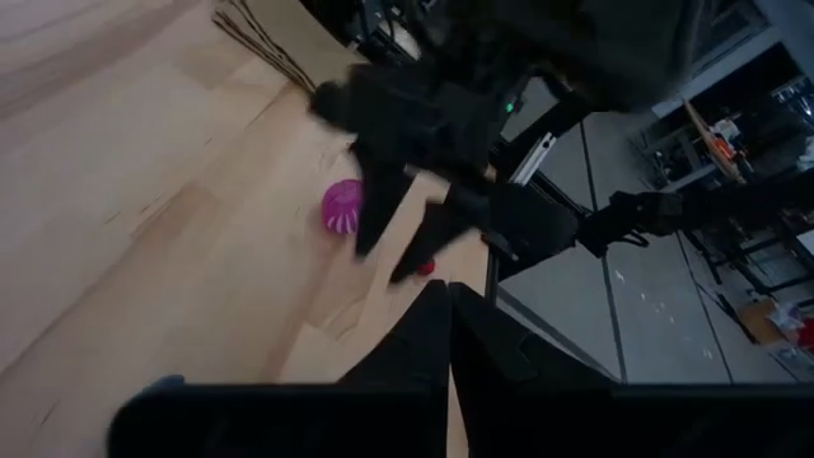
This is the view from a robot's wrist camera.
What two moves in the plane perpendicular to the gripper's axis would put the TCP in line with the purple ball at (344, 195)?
The gripper should go 74 millimeters left and 46 millimeters down.
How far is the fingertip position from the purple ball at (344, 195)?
I'd put it at 301 millimeters.
